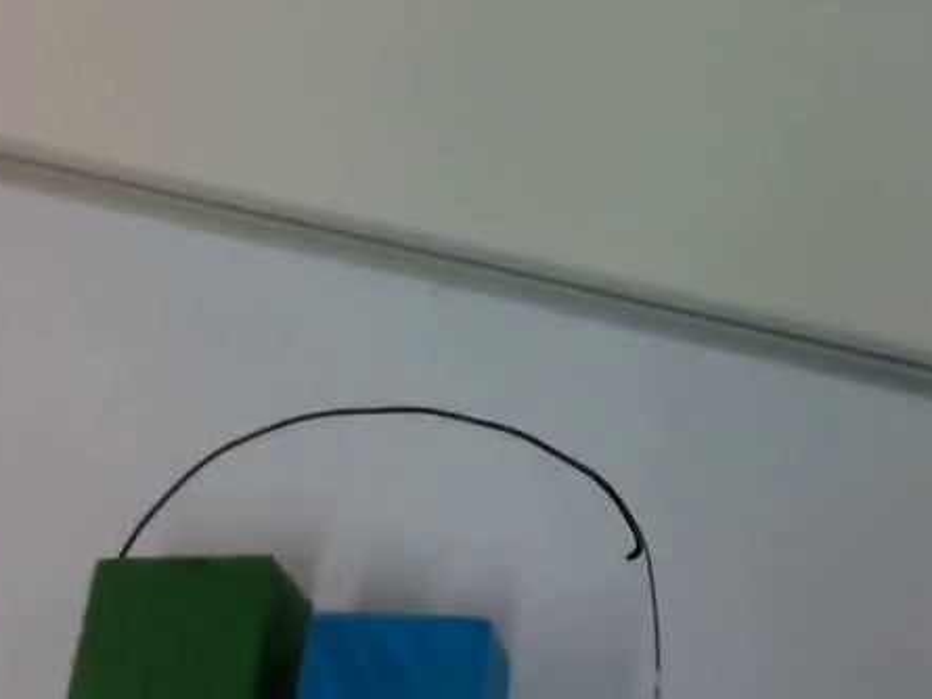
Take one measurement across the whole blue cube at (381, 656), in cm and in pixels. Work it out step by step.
Physical size ≈ 5.4 cm
Opposite edges: (304, 656), (505, 656)
Size in the image = 505 − 304 = 201 px
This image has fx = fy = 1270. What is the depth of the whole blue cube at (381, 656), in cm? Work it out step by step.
Depth = focal length × physical size ÷ size in the image = 1270 × 5.4 ÷ 201 = 34.1 cm
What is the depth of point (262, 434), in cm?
42.9
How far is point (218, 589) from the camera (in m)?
0.35
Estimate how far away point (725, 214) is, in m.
0.47
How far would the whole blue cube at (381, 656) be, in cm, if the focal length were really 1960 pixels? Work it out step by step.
Depth = focal length × physical size ÷ size in the image = 1960 × 5.4 ÷ 201 = 52.7 cm
